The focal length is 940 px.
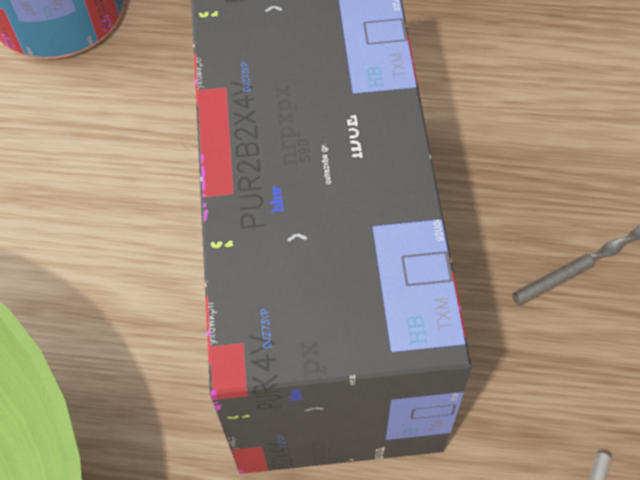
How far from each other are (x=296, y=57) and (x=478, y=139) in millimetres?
99

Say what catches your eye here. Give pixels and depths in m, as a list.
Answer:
- box [322, 236]: 0.238 m

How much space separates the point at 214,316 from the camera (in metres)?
0.228

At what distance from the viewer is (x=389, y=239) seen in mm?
237

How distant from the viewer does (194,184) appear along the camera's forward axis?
33.3cm

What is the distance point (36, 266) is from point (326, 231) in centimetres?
12.7

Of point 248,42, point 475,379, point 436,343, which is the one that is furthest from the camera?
point 475,379

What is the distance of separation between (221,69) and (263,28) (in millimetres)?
19

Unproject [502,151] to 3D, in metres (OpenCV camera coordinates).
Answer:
(0.066, -0.032, 0.337)

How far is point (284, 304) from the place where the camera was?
0.229 metres

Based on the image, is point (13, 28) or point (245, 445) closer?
point (245, 445)

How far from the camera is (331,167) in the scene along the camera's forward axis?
9.77 inches

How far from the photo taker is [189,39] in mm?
365

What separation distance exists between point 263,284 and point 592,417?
0.122 metres

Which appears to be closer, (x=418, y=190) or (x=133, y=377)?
(x=418, y=190)

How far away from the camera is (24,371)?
0.251 metres

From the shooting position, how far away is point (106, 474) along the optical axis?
0.284 metres

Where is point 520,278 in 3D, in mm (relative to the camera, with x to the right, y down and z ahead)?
(67, 13, 312)
